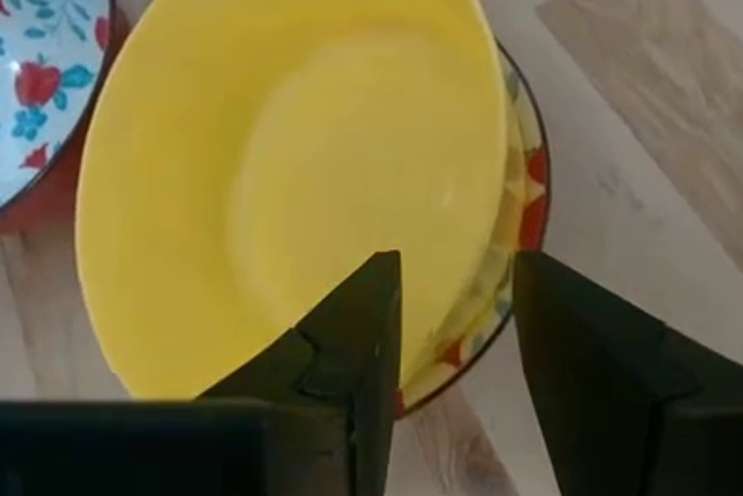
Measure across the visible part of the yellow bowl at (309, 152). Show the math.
Physical size ≈ 11.5 cm
Edge pixels: (88, 143), (545, 166)
Size in pixels = √((545 − 88)² + (166 − 143)²) = 458 px
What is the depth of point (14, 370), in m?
0.218
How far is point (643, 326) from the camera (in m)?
0.075
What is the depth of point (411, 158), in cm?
15.7
